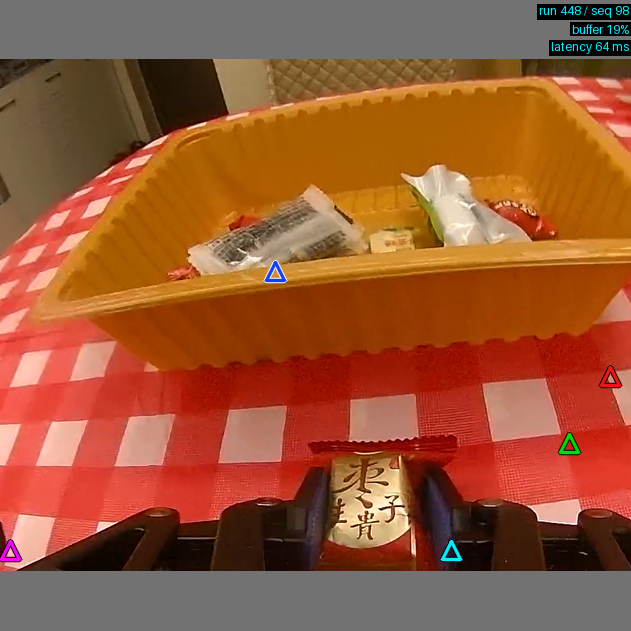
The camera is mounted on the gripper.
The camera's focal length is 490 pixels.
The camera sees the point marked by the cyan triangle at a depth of 8.4 centimetres.
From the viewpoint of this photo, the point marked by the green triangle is 16.1 centimetres away.
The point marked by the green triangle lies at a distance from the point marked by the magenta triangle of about 24.9 centimetres.
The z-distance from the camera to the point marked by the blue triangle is 16.4 centimetres.
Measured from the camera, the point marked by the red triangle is 17.7 centimetres away.
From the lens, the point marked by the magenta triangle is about 18.0 centimetres away.
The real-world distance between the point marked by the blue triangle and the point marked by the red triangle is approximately 14.0 centimetres.
